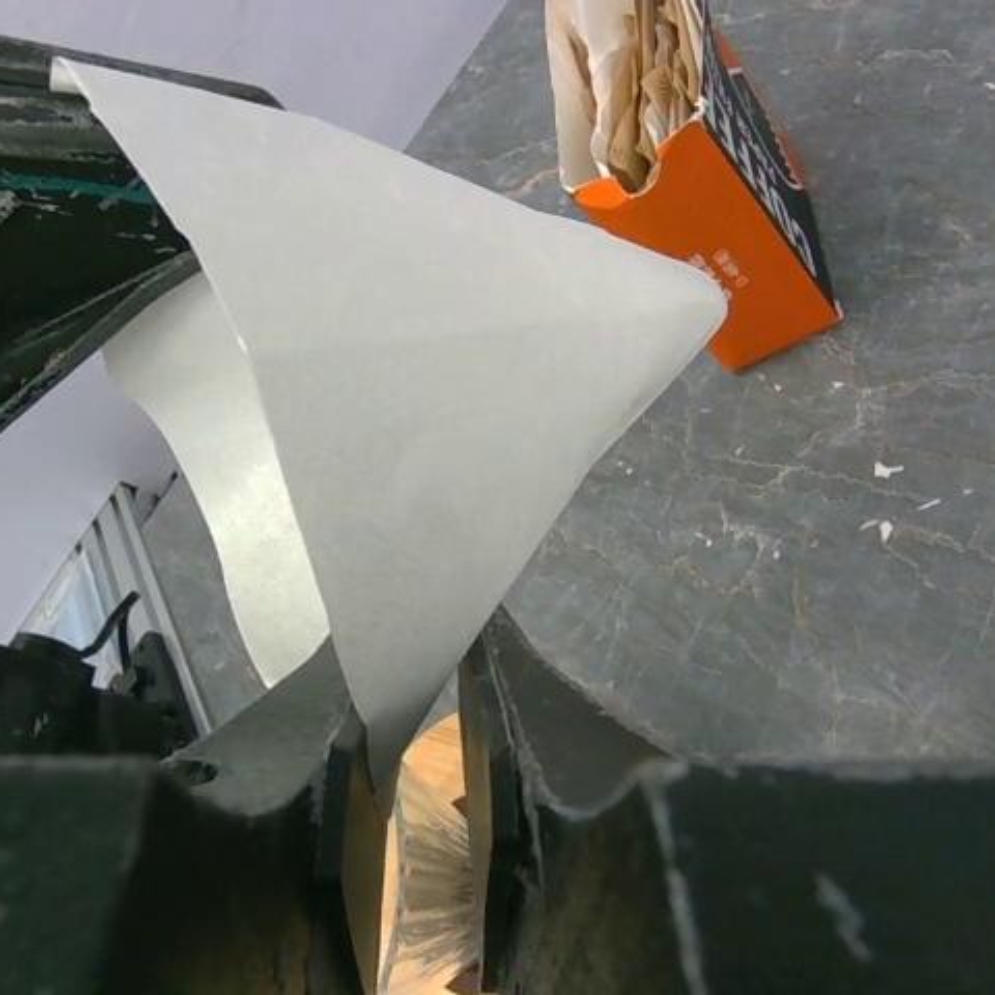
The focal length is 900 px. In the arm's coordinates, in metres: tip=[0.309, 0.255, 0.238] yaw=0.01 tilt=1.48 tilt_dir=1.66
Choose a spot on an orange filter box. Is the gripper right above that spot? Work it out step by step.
Orange filter box: pixel (716, 212)
Going straight down, the gripper lands at: (883, 830)
Offset right in the image ≈ 0.025 m, after correcting for the viewing angle (in raw pixels, the point is left of the landing spot)
Offset up in the image ≈ 0.198 m
Image right, in the arm's axes = (cos(yaw), sin(yaw)) = (cos(0.01), sin(0.01)) = (1.000, 0.010)
Image up, in the arm's axes = (-sin(yaw), cos(yaw)) = (-0.010, 1.000)
Move = offset right × image right + offset up × image up = 0.025 × (1.000, 0.010) + 0.198 × (-0.010, 1.000) = (0.023, 0.198) m
Target = tip + move = (0.309, 0.255) + (0.023, 0.198) = (0.332, 0.453) m
Distance to move = √(0.023² + 0.198²) = 0.199 m
Lined up (within 0.02 m)? 0.199 ≥ 0.02, so no
